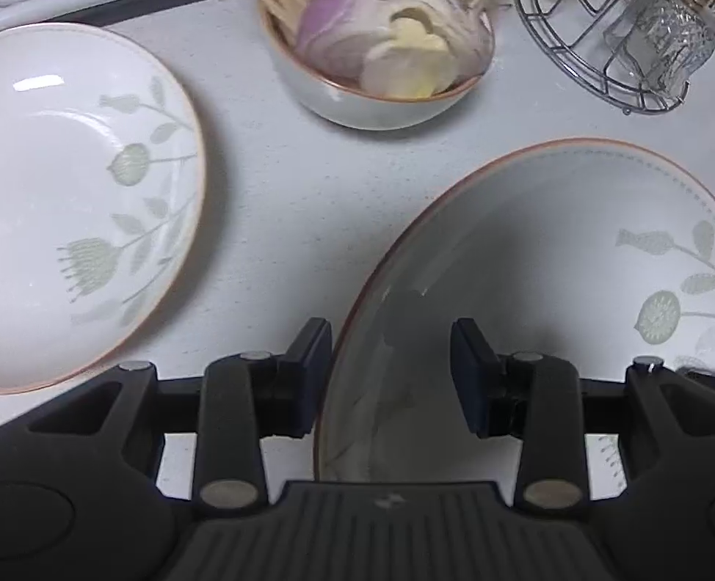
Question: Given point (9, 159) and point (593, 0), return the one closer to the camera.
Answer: The nearer to the camera, of point (9, 159) and point (593, 0), is point (9, 159).

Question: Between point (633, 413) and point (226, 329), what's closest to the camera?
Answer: Out of point (633, 413) and point (226, 329), closest to the camera is point (633, 413).

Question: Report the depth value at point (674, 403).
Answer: Point (674, 403) sits 8.7 cm from the camera.

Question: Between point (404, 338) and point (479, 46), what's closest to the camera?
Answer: Between point (404, 338) and point (479, 46), the one closer to the camera is point (404, 338).

